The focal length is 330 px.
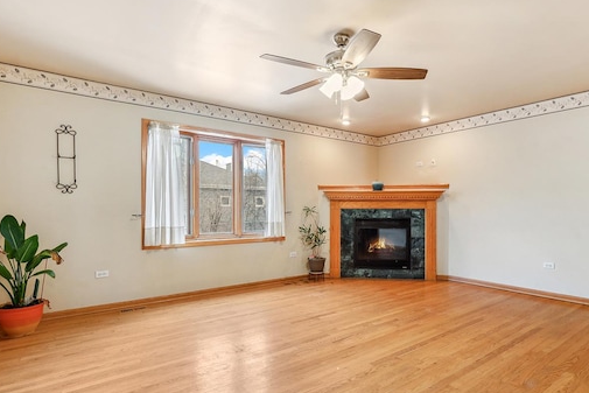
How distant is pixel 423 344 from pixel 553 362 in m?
0.97

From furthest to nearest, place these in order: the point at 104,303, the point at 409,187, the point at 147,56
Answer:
the point at 409,187
the point at 104,303
the point at 147,56

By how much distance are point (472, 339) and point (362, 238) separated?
2996 millimetres

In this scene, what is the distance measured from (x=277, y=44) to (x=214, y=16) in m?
0.60

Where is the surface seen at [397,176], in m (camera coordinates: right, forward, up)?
(2.03, 6.40, 0.38)

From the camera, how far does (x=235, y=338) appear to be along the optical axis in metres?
3.08

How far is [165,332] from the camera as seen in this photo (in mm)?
3279

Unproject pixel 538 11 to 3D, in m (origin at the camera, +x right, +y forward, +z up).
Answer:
(1.78, 2.35, 1.35)

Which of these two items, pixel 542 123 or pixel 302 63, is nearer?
pixel 302 63

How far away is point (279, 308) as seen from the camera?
3975mm

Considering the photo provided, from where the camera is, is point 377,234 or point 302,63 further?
point 377,234

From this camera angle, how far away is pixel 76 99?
3988 millimetres

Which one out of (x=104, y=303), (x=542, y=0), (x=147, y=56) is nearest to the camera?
(x=542, y=0)

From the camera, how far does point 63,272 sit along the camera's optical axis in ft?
12.6

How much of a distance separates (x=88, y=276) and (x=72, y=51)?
237 centimetres

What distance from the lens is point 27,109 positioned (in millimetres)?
3736

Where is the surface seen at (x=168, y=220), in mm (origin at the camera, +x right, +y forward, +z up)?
(-1595, 4377, -322)

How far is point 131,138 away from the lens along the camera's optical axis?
14.1ft

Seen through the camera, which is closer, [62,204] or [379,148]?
[62,204]

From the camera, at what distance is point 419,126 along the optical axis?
592 cm

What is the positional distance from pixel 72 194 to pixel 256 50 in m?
2.62

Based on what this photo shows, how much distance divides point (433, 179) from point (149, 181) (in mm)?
4497

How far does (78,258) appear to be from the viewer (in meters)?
3.91
